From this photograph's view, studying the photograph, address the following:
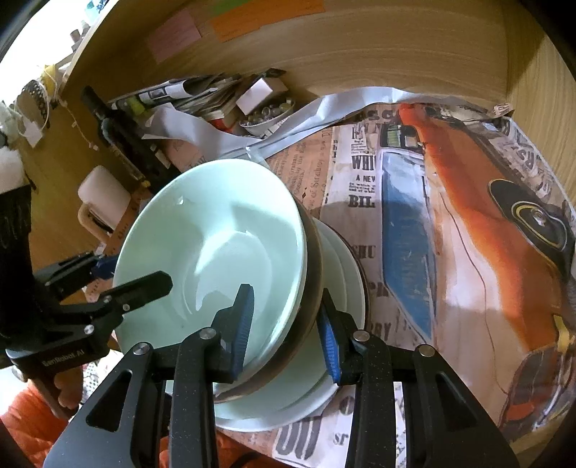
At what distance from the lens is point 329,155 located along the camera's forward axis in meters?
0.265

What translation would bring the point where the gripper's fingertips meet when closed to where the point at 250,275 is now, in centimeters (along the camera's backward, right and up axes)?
(-2.3, -2.2, 1.2)

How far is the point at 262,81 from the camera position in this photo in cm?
27.8

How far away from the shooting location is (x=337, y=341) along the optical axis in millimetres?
77

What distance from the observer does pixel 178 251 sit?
164 millimetres

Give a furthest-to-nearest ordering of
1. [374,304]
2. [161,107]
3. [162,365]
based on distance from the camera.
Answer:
[161,107], [374,304], [162,365]

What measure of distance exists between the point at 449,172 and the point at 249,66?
360 millimetres

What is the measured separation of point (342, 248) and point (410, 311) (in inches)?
2.70

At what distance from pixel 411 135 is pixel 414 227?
0.517 ft

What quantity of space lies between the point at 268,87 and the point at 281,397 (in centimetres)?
36.8

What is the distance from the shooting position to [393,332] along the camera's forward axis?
0.420 feet

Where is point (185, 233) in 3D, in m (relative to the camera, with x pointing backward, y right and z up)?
(-0.165, -0.075, 0.005)

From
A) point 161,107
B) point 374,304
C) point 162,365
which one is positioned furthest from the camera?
point 161,107

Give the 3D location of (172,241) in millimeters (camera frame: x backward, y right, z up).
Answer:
(-162, -85, -2)

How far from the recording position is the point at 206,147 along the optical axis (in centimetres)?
32.8

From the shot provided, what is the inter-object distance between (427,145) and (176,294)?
1.048 ft

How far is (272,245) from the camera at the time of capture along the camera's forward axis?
0.488ft

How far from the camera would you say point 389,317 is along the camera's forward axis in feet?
0.444

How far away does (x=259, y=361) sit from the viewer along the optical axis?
0.081 metres

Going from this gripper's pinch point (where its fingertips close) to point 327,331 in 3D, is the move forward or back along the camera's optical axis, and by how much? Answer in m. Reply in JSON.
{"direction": "back", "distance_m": 0.040}

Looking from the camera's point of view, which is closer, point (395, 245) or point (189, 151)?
point (395, 245)

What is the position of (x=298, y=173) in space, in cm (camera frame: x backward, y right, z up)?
(-26.5, 2.3, 8.1)

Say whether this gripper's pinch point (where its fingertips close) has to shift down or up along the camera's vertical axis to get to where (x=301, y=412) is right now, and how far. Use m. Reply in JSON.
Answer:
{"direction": "down", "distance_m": 0.063}

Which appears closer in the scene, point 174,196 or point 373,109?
point 174,196

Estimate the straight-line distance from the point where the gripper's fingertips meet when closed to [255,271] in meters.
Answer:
0.033

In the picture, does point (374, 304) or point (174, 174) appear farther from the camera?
point (174, 174)

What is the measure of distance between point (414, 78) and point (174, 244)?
39.5 centimetres
